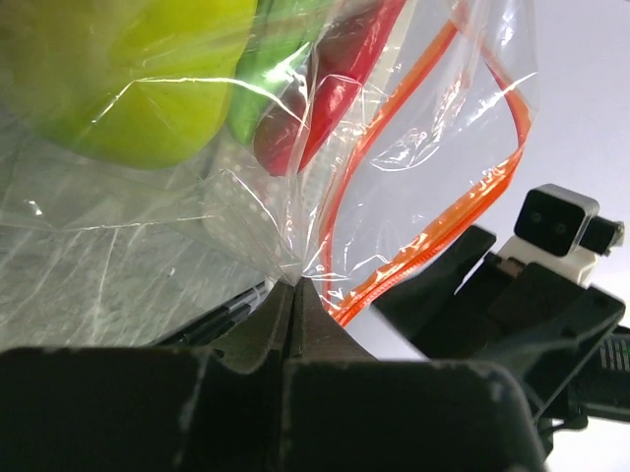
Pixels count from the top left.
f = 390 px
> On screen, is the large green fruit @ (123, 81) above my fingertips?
Yes.
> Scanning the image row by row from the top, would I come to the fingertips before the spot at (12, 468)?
Yes.
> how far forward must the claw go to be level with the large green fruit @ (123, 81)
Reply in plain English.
The gripper's remaining advance to be level with the large green fruit @ (123, 81) is 6.2 cm.
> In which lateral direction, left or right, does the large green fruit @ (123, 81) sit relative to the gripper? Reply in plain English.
To line up with the large green fruit @ (123, 81), the gripper must shift left.
